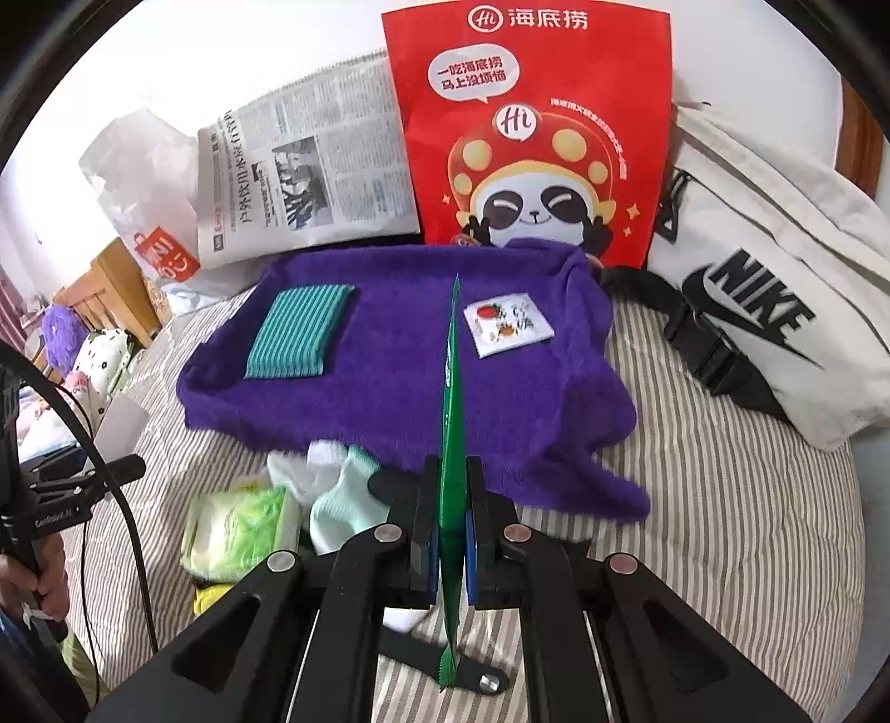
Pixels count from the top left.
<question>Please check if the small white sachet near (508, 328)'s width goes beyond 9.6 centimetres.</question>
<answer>No</answer>
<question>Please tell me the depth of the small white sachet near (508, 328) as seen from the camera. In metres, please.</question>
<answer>The camera is 0.272 metres from the small white sachet near (508, 328).</answer>
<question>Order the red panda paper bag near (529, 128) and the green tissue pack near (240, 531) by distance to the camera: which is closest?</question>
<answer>That's the green tissue pack.</answer>
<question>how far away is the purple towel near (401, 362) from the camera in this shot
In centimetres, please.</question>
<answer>Roughly 27.2 centimetres.</answer>
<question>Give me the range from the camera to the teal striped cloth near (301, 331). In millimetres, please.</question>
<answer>Its depth is about 290 millimetres.</answer>
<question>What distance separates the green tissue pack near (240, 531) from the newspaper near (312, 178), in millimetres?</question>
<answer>About 331 millimetres.</answer>
